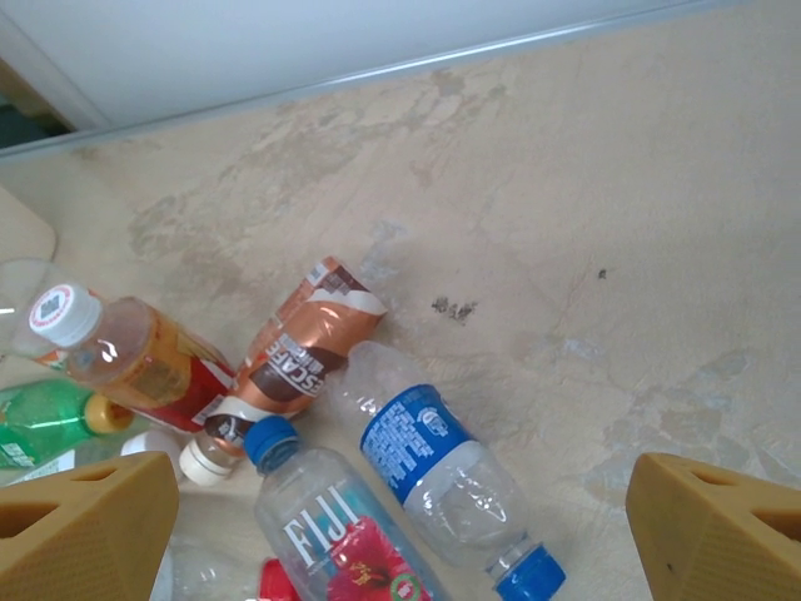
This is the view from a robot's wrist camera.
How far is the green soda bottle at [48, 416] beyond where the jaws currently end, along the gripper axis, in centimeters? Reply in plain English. For the fingertips to be even with the green soda bottle at [48, 416], the arm must advance 19 cm.
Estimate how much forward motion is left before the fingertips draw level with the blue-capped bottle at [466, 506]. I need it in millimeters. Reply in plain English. Along the gripper's pointing direction, the blue-capped bottle at [466, 506] lies ahead of the fingertips by 94 mm.
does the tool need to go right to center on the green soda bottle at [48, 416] no
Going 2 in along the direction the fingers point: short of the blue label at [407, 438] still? yes
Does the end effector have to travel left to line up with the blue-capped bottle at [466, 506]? no
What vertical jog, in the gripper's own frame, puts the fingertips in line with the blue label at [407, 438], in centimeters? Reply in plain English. The gripper's vertical error to the blue label at [407, 438], expressed in its own frame, is 10 cm down.
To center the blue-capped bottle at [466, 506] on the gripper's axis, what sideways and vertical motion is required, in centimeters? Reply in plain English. Aligning the claw with the blue-capped bottle at [466, 506] in the end effector's frame takes 3 cm to the right and 12 cm down.
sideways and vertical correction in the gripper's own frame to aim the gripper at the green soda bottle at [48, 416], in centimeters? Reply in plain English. In the gripper's own frame, pointing the fingers straight at the green soda bottle at [48, 416] calls for a shift of 24 cm to the left and 15 cm down.
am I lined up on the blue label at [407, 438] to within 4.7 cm no
